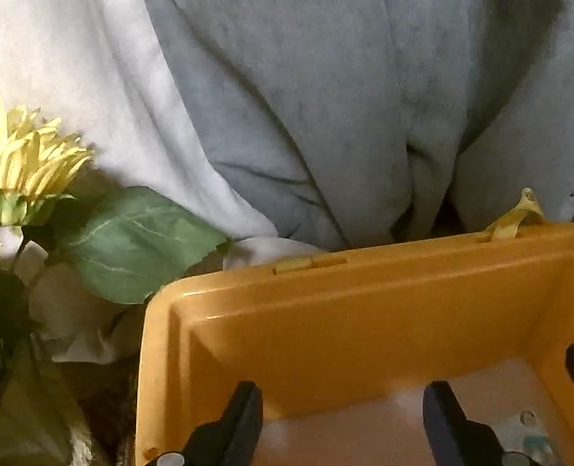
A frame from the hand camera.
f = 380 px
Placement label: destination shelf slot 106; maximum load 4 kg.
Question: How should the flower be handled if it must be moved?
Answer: It should be grasped gently by the stem so that the petals and leaves are not crushed.

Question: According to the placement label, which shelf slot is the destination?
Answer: The destination is shelf slot 106.

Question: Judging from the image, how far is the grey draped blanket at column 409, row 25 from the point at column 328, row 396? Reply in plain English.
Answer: The distance is about 9.9 inches.

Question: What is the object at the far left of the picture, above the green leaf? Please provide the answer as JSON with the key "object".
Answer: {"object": "yellow flower"}

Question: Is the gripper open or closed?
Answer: The gripper is open.

